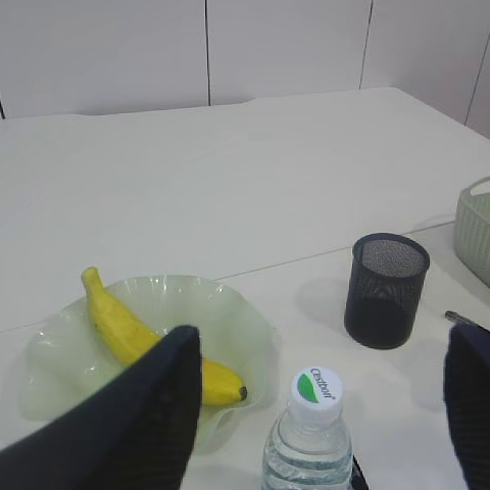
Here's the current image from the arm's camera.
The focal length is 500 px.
Can you tell me if the pale green plate at 69,361 is right or left of the bottle cap at 316,388 in this shot?
Answer:
left
From the camera's view, compared with the bottle cap at 316,388, is the yellow banana right or left?
Answer:
left
As seen in this image, should the gripper go down or up to line up with the pale green plate at 69,361?
Answer:
down
